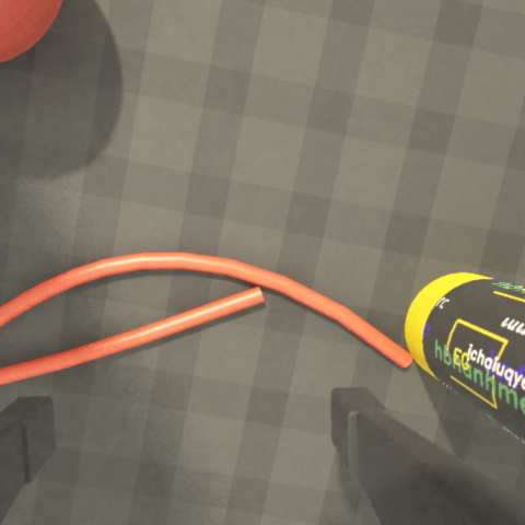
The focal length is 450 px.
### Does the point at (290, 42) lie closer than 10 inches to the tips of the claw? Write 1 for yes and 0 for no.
1

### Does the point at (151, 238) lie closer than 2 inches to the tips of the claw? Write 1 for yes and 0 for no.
0

